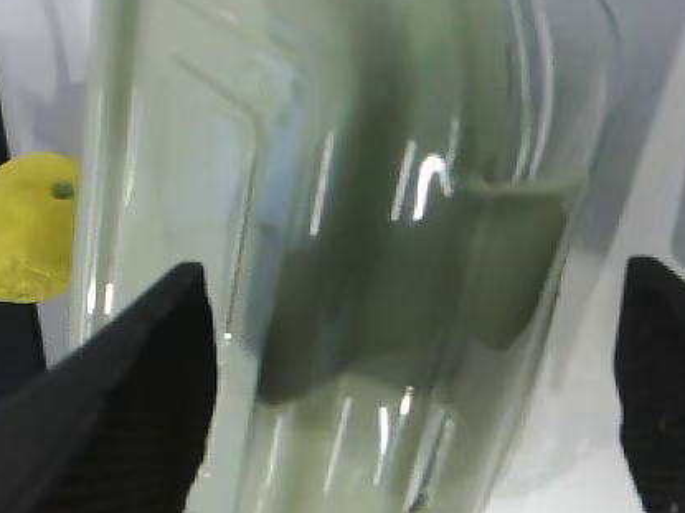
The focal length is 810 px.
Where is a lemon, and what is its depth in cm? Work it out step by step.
Location: (12, 240)
Edge pixels: (8, 300), (20, 157)
Apparent size = √((20 - 8)² + (300 - 157)²) = 144 px
Actual size ≈ 5.0 cm
Distance = focal length · actual size / apparent size = 810 · 5.0 / 144 = 28.1 cm
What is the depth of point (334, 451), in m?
0.113
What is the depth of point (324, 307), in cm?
10.7
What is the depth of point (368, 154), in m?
0.099
